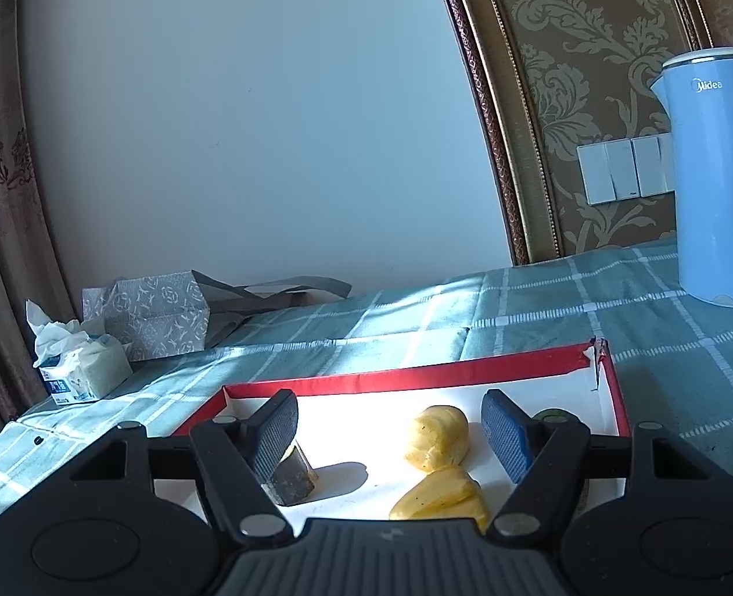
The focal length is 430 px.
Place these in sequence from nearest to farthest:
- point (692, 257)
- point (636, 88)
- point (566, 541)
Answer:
1. point (566, 541)
2. point (692, 257)
3. point (636, 88)

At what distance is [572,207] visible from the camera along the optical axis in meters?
0.58

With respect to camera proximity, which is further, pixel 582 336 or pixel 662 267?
pixel 662 267

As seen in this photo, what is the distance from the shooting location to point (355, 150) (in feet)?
2.37

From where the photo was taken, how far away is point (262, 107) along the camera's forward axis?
0.76m

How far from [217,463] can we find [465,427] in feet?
0.64

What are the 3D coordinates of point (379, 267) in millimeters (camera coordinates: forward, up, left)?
(776, 54, -23)

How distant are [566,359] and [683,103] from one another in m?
0.26

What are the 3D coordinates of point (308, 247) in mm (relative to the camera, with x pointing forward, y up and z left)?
(816, 94, 110)

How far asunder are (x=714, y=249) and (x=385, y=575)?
1.314 feet

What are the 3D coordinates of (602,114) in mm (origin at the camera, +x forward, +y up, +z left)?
(523, 266, -338)

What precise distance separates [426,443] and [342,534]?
0.19 metres

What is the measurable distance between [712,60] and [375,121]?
542 mm

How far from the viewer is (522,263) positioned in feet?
2.02

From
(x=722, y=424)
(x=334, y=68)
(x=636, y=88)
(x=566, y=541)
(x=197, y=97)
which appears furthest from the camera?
(x=197, y=97)

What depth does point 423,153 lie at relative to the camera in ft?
2.23

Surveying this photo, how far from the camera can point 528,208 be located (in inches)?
23.39

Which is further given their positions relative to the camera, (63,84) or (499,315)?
(63,84)

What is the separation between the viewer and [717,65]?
0.23 m

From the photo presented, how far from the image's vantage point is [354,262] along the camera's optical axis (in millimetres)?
792

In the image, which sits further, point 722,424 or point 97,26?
point 97,26

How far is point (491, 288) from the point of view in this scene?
1.699 ft

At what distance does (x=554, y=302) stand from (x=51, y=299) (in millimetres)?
1324
